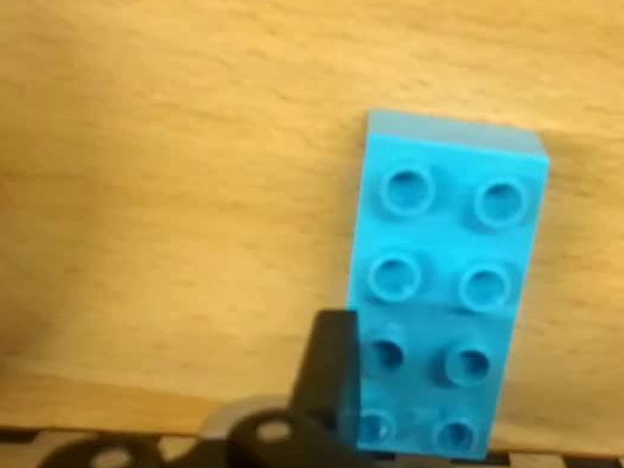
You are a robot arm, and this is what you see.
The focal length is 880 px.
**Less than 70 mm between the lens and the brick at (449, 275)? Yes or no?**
No

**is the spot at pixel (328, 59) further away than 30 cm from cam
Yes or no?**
No

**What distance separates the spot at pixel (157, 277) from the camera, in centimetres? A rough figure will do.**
17 cm

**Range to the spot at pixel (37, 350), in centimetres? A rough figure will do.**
18 cm

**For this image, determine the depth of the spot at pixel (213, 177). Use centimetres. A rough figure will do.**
17 cm

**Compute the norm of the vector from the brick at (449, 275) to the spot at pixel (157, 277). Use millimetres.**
58 mm

